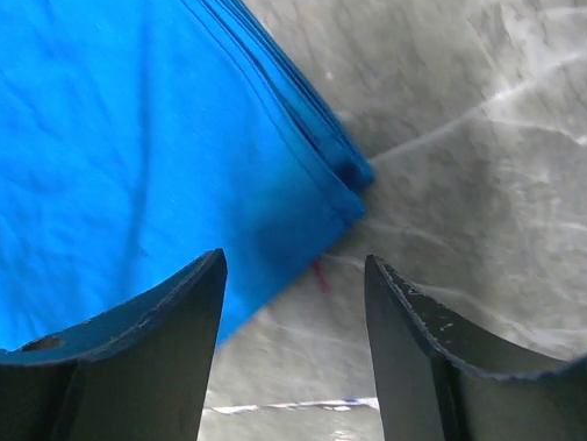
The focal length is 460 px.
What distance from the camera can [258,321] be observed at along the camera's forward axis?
176 mm

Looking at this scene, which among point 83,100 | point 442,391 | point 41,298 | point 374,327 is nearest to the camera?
point 442,391

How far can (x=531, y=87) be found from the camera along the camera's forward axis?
0.126 metres

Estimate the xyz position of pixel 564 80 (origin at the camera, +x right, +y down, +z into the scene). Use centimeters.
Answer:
(7.6, -3.9, 12.3)

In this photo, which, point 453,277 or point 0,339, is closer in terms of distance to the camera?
point 453,277

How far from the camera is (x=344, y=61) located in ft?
0.495

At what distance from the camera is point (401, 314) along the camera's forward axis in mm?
95

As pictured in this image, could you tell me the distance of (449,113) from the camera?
0.137 m

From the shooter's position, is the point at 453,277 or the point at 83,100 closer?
the point at 453,277

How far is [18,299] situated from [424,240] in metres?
0.209

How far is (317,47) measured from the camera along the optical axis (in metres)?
0.155

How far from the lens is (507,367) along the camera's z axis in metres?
0.064

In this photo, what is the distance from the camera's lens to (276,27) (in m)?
0.161

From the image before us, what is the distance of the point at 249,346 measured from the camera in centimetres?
17.9

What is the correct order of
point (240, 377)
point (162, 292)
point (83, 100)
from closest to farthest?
point (162, 292) < point (240, 377) < point (83, 100)

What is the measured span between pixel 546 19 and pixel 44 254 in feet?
0.756

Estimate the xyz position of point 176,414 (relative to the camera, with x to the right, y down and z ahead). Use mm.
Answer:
(-26, 43, 103)

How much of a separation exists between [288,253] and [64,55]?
0.138 meters

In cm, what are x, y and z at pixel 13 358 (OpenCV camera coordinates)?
(-3.9, 1.9, 6.5)

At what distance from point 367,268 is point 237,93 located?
7.9cm

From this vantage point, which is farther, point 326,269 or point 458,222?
point 326,269

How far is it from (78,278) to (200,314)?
0.397 ft

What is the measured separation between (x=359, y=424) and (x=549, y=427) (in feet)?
0.427
